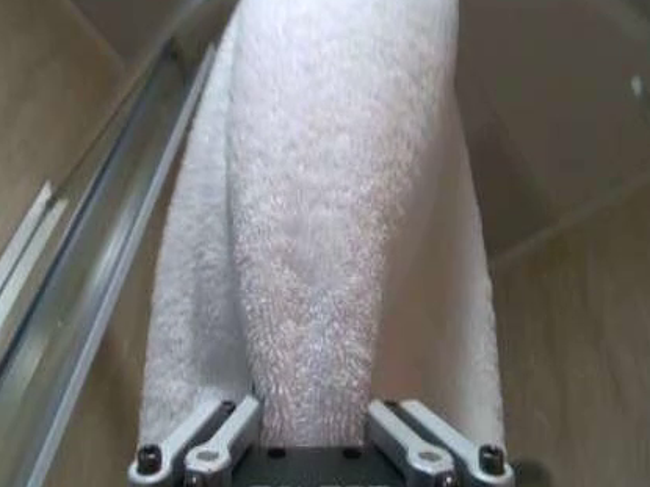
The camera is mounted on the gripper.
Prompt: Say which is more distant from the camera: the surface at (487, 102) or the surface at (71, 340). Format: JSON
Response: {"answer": "surface at (487, 102)"}

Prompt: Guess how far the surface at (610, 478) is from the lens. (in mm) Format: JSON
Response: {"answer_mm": 897}

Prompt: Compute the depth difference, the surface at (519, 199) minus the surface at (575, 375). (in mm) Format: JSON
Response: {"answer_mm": 160}

